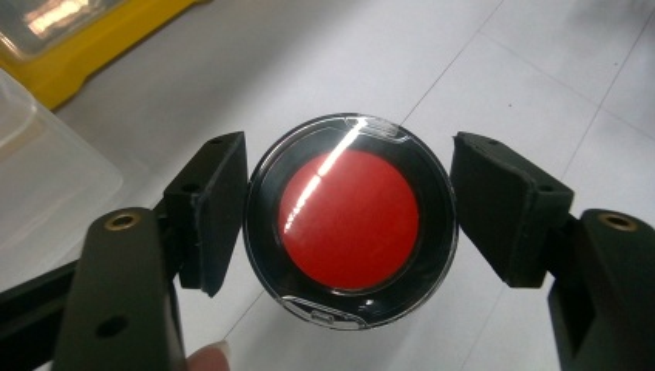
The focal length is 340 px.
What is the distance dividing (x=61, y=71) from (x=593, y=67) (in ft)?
1.061

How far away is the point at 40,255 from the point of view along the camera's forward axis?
15.2 cm

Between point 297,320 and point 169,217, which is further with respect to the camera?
point 297,320

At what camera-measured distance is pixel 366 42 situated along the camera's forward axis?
21.8cm

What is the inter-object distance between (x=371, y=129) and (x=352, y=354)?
108 millimetres

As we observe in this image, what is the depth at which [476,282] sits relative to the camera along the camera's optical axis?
167 millimetres

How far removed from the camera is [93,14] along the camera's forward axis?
0.563 feet

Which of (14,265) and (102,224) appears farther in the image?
(14,265)

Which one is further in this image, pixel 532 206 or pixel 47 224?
pixel 47 224

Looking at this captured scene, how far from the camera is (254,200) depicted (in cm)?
8.7

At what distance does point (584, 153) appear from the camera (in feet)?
0.665

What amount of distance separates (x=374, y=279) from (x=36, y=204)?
17.0 cm

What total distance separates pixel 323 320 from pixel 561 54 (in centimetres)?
25.4

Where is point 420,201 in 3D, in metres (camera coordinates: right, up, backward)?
(0.025, -0.004, -0.088)

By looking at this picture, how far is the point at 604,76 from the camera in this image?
22.8 cm

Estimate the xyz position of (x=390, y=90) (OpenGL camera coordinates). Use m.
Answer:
(0.038, 0.059, -0.206)

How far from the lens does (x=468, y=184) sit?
9.7 centimetres
